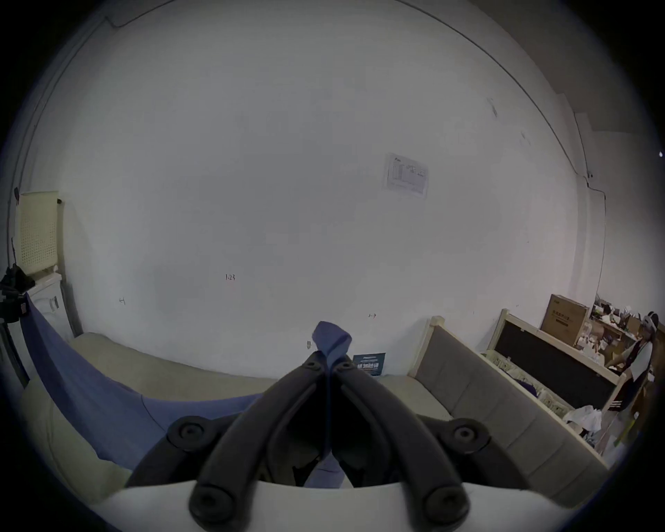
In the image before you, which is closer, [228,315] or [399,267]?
[228,315]

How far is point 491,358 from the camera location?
1.136 metres

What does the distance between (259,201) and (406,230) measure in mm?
615

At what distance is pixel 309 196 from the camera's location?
70.6 centimetres

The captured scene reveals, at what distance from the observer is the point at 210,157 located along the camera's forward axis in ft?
1.927

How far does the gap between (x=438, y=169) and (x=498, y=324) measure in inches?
51.62

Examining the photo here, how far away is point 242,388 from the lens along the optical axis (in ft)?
2.267

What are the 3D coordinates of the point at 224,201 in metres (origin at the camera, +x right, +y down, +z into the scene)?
(-0.404, -0.242, 0.640)

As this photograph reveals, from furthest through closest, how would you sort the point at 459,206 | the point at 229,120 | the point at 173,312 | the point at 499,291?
the point at 499,291
the point at 459,206
the point at 173,312
the point at 229,120

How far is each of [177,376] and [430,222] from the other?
1.378 meters

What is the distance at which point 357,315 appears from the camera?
85.2 centimetres

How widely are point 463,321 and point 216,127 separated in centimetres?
164.7

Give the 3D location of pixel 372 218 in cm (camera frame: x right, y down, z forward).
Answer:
(16.4, -19.5, 77.7)

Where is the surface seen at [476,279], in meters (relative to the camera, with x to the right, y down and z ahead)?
(0.873, 0.078, 0.991)

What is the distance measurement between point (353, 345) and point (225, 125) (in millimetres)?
1110

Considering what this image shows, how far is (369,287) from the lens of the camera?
83.6 centimetres

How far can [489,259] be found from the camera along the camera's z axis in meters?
0.991

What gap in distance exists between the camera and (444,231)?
868mm

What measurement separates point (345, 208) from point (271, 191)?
0.289 metres

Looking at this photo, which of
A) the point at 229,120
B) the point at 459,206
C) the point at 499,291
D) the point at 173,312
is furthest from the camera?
the point at 499,291

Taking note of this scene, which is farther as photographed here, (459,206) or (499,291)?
(499,291)

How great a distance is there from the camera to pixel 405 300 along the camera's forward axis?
0.893 m

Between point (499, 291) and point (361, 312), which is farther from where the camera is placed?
point (499, 291)
